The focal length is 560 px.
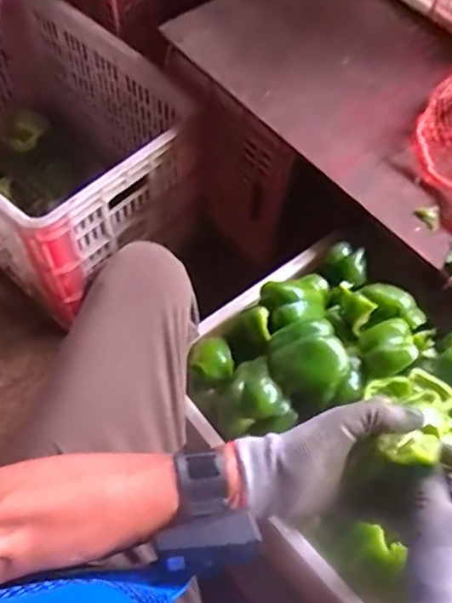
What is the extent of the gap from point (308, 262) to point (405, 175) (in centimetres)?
16.8

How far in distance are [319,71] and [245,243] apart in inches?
10.98

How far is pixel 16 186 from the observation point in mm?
1196

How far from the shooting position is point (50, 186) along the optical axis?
1224 mm

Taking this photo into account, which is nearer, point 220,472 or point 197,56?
point 220,472

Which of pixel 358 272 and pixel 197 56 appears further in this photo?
pixel 197 56

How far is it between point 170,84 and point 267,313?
0.49 metres

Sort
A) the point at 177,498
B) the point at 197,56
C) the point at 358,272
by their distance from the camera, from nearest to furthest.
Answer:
the point at 177,498 → the point at 358,272 → the point at 197,56

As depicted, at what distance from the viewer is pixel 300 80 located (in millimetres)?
888

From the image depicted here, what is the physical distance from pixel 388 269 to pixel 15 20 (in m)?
0.80

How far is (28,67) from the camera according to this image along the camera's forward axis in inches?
46.05

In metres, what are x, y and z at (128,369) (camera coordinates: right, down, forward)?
(-0.091, 0.066, 0.514)

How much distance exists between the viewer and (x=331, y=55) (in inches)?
35.86

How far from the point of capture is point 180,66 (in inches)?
36.64

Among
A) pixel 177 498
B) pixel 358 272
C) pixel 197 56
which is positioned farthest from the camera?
pixel 197 56

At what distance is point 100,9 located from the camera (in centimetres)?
108.6

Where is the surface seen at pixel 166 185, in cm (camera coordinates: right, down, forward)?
(-10.1, -18.0, 98.5)

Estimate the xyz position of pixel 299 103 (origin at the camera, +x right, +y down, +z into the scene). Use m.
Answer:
(0.101, -0.264, 0.863)

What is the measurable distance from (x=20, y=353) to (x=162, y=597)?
0.79 metres

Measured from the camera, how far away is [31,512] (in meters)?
0.33

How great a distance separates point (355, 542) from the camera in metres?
0.54

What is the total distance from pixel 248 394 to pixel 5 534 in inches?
13.01

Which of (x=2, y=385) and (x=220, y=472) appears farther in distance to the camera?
(x=2, y=385)
